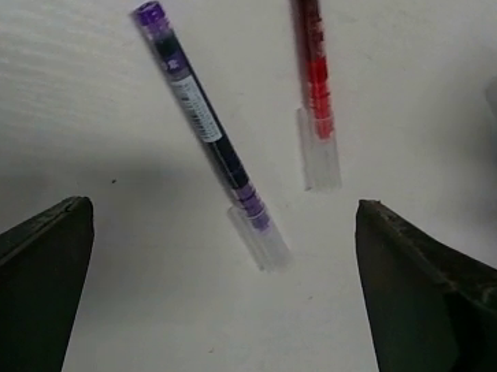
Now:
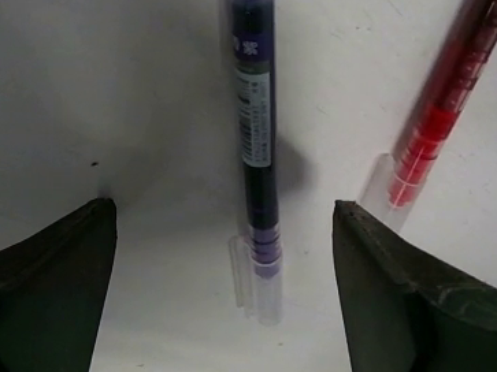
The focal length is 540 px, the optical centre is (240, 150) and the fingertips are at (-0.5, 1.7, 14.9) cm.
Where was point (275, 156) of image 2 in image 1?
[224, 129]
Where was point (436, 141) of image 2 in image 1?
[322, 82]
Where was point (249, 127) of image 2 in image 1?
[196, 115]
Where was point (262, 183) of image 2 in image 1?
[222, 151]
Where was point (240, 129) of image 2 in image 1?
[191, 119]
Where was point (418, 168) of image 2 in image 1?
[322, 106]
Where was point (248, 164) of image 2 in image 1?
[208, 142]
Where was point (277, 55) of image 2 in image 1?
[191, 63]
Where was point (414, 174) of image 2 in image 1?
[322, 111]
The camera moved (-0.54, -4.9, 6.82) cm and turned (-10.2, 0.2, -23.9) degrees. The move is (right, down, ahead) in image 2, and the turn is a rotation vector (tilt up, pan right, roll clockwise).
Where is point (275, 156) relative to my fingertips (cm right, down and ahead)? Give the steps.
Same point in image 1: (224, 129)
Lens distortion: small
Without the rotation = (224, 129) rotated by (10.2, -0.2, 23.9) degrees = (252, 29)
Parallax in y = 29 − 156 = -127 px
Pixels from centre = 29 − 150 = -121 px
Depth = (focal length × move down − pixels from centre × move ahead) / parallax = (540 × (-4.9) − (-121) × 6.82) / (-127) = (-2646 − (-825.22)) / (-127) = -1820.78 / (-127) = 14.3 cm
Right of the camera = (x − centre x) × depth / focal length = (275 − 240) × 14.3 / 540 = 0.9 cm
Down from the camera = (y − centre y) × depth / focal length = (156 − 150) × 14.3 / 540 = 0.2 cm
Offset = (right, down, depth) − fingertips = (0.9, 0.2, 14.3) − (-0.5, 1.7, 14.9) = (1.4, -1.5, -0.6) cm
Between the fingers? maybe
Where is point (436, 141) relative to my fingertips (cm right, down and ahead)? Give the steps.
Same point in image 1: (322, 82)
Lens distortion: small
Without the rotation = (322, 82) rotated by (10.2, -0.2, 23.9) degrees = (364, 25)
Parallax in y = 25 − 141 = -116 px
Pixels from centre = 25 − 150 = -125 px
Depth = (focal length × move down − pixels from centre × move ahead) / parallax = (540 × (-4.9) − (-125) × 6.82) / (-116) = (-2646 − (-852.5)) / (-116) = -1793.5 / (-116) = 15.5 cm
Right of the camera = (x − centre x) × depth / focal length = (436 − 240) × 15.5 / 540 = 5.6 cm
Down from the camera = (y − centre y) × depth / focal length = (141 − 150) × 15.5 / 540 = -0.3 cm
Offset = (right, down, depth) − fingertips = (5.6, -0.3, 15.5) − (-0.5, 1.7, 14.9) = (6.1, -2.0, 0.6) cm
Between the fingers? no
